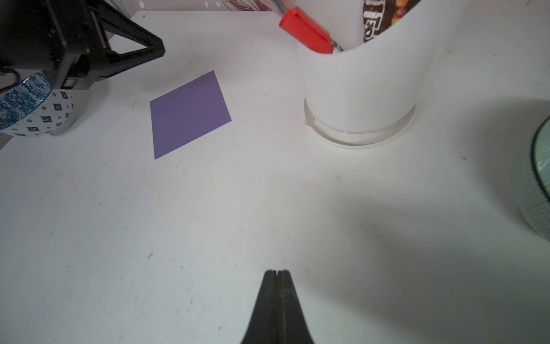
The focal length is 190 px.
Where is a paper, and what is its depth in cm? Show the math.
Position in the image: (190, 111)
Opposite edges: (152, 130), (222, 95)
Size in pixels = sqrt((222 - 152)**2 + (130 - 95)**2) = 78 px
Real size ~ 11.8 cm
Depth = focal length * real size / size in pixels = 190 * 11.8 / 78 = 28.7 cm
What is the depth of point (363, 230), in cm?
17.8
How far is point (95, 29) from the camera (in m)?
0.16
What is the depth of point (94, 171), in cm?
28.3
